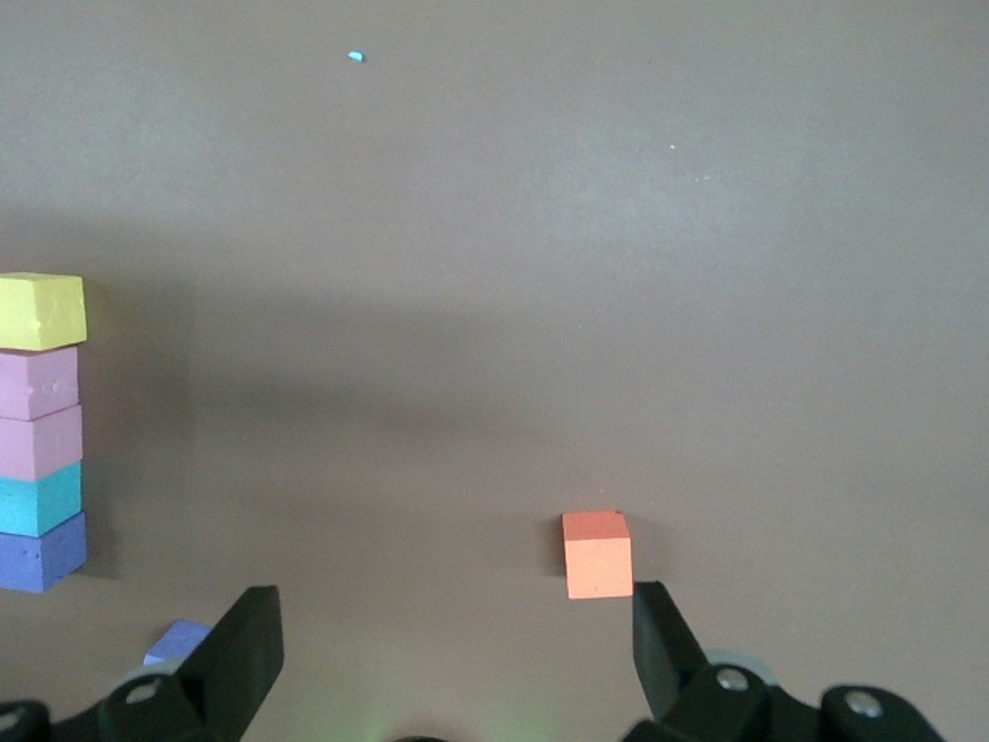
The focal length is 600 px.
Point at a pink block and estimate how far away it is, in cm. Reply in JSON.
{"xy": [39, 382], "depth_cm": 55.0}
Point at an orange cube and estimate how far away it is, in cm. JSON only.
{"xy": [595, 537], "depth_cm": 55.3}
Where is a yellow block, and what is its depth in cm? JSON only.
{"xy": [42, 308], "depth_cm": 54.0}
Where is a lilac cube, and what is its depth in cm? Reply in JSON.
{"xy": [36, 563], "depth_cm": 58.3}
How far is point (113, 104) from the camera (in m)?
0.540
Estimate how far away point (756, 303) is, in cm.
54.7
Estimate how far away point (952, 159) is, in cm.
51.1
